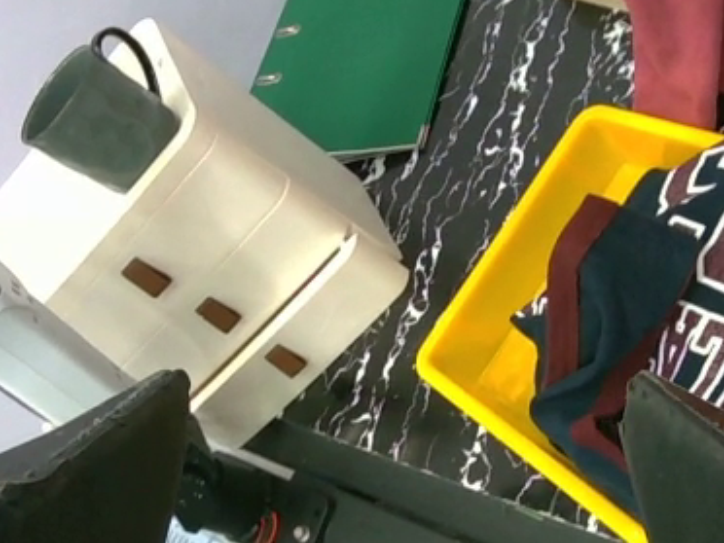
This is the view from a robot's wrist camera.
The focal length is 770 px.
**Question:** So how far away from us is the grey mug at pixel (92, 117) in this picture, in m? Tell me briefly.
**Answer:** Approximately 0.576 meters.

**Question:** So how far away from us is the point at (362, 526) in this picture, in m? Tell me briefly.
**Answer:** Approximately 0.621 meters.

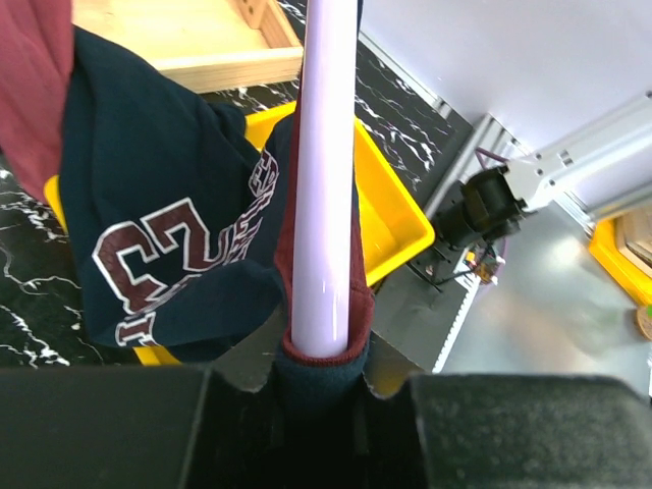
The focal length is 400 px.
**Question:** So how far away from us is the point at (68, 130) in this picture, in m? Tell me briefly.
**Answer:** Approximately 0.361 meters.

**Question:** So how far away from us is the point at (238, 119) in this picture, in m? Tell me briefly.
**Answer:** Approximately 0.441 meters.

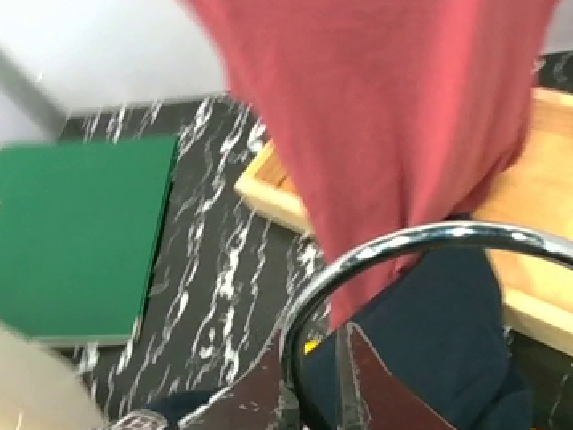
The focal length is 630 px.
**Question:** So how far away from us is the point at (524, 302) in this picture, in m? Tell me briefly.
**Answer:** Approximately 0.518 meters.

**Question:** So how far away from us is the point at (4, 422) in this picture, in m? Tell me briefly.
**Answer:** Approximately 0.522 meters.

